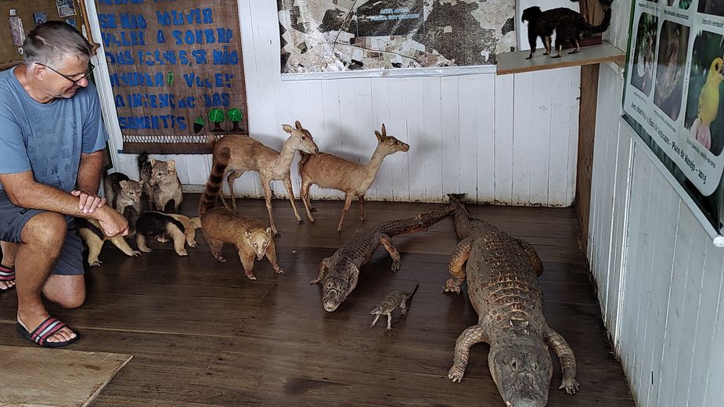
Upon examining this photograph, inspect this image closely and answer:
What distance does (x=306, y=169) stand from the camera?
175 inches

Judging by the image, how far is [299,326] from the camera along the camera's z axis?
3.05 m

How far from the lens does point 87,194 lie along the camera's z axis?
301 centimetres

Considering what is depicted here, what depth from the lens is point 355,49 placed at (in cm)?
452

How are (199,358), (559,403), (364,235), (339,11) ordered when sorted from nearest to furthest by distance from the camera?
(559,403)
(199,358)
(364,235)
(339,11)

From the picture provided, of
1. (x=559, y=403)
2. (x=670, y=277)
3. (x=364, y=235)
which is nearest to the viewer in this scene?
(x=670, y=277)

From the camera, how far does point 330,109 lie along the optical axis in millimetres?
4780

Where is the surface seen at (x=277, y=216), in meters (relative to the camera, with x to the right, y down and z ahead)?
(-0.70, 0.11, 4.73)

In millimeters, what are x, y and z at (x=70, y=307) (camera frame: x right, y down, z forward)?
(-1718, 610, 3350)

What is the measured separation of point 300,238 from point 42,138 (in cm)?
183

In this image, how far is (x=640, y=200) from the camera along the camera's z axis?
2299mm

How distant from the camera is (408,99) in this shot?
4.58 metres

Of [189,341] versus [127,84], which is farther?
[127,84]

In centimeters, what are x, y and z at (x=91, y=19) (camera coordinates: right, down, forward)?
(-237, -161, 496)

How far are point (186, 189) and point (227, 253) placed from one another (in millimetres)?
1531

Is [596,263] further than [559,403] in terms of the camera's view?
Yes

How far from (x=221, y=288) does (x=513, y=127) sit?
252 cm

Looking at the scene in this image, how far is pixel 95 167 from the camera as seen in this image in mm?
3431

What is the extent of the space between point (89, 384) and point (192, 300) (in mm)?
853

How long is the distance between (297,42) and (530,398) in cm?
341

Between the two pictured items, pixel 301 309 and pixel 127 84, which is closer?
pixel 301 309

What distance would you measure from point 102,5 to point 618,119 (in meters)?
4.29

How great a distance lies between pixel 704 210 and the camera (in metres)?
1.46
